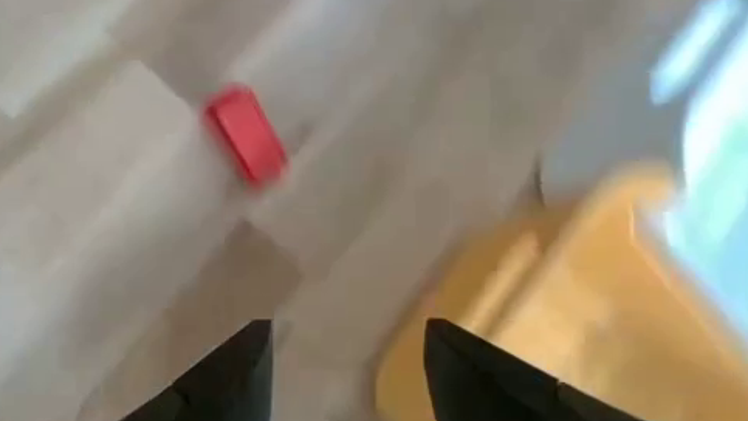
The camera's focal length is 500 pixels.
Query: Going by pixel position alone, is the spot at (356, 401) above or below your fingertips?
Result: In the shot, the spot at (356, 401) is below the fingertips.
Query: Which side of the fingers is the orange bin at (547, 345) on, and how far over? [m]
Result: Around 0.114 m to the right.
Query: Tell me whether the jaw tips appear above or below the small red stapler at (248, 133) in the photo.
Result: The jaw tips appear below the small red stapler at (248, 133) in the photo.
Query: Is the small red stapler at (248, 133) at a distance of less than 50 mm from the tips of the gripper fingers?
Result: no
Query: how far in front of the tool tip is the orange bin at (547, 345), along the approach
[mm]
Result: 130 mm or so.
